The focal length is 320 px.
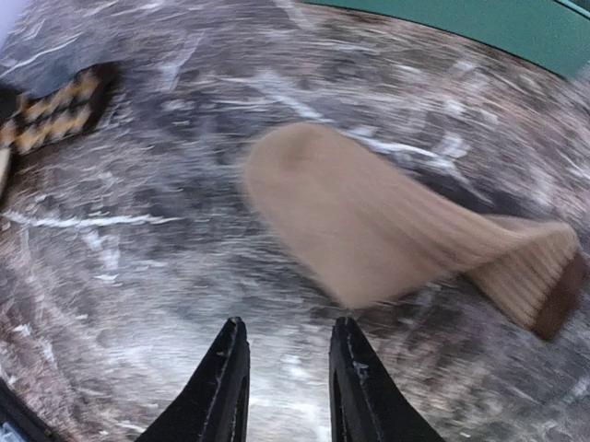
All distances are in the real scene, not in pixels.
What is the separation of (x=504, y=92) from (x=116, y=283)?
0.34 metres

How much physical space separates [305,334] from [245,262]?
2.40 inches

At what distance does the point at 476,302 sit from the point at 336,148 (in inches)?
5.37

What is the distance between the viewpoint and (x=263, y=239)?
0.678 feet

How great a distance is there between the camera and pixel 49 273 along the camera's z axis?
23.4 cm

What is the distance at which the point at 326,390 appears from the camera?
0.18 metres

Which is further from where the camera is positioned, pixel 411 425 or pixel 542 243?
pixel 542 243

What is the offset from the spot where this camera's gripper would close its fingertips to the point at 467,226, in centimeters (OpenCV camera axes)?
(8.5, -2.8, 5.2)

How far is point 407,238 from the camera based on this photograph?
0.15 m

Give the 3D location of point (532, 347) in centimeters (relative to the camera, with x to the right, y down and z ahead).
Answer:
(17.2, 8.8, 16.2)

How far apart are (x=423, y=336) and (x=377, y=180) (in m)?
0.10

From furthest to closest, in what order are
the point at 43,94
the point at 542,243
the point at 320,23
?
the point at 43,94 → the point at 320,23 → the point at 542,243

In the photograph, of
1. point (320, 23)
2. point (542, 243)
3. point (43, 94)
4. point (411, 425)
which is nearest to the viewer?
point (411, 425)

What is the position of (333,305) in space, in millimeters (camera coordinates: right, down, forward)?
(30, 52, 192)

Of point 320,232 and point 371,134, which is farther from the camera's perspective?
point 371,134

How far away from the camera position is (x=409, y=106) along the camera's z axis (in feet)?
0.68

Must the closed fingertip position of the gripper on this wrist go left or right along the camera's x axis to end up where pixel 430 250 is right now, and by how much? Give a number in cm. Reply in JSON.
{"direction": "right", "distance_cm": 7.0}

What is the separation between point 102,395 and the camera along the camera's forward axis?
8.08 inches

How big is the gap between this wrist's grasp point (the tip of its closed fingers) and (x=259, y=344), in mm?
126

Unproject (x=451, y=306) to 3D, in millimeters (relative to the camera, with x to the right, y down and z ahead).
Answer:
(106, 54, 179)

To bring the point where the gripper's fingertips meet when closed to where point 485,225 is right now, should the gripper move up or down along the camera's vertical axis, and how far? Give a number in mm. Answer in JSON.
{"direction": "up", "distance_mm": 28}

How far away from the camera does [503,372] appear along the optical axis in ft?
0.54

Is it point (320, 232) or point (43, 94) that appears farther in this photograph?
point (43, 94)

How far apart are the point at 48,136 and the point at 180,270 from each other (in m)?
0.22

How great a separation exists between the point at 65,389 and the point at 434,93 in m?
0.40

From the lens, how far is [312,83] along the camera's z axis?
22.2 cm

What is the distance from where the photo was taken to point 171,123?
0.775 ft
